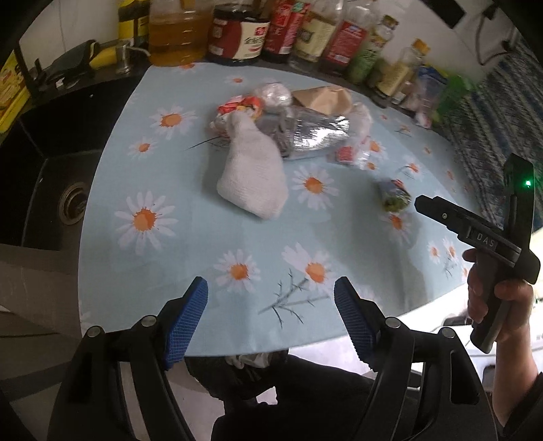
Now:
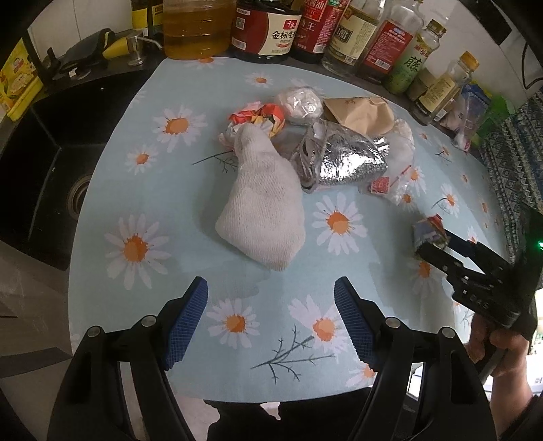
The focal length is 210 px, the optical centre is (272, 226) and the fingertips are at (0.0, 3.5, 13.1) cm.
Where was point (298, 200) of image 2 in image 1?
[279, 164]
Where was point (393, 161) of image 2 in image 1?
[354, 134]
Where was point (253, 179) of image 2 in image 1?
[244, 148]
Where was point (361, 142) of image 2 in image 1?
[325, 119]
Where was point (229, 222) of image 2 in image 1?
[228, 184]
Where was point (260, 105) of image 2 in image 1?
[242, 98]
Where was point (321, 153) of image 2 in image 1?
[293, 127]
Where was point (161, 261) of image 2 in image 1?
[169, 226]
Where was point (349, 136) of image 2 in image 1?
[315, 114]
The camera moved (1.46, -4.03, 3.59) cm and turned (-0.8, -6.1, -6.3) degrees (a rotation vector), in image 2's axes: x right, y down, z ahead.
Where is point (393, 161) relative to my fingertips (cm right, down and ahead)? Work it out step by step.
Match in image 1: (354, 134)
Lens distortion: too large to triangulate
Estimated depth ≈ 18.4 cm
Right of the camera ≈ 12.5 cm
Down from the camera ≈ -6.8 cm
Offset = (right, down, depth) - fingertips = (12.5, -6.8, 18.4) - (0.0, 3.5, 13.1) = (12.5, -10.3, 5.3) cm
If I closed now, would that point be between the fingertips? no
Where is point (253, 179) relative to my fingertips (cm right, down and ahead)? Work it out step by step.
Match in image 1: (244, 148)
Lens distortion: too large to triangulate
Estimated depth ≈ 13.4 cm
Right of the camera = (x - centre x) * depth / focal length = (253 - 272) * 13.4 / 210 = -1.2 cm
Down from the camera = (y - centre y) * depth / focal length = (179 - 226) * 13.4 / 210 = -3.0 cm
Offset = (right, down, depth) - fingertips = (-1.2, -3.0, 13.4) - (0.0, 3.5, 13.1) = (-1.2, -6.5, 0.3) cm
If I closed now, would that point be between the fingertips? no
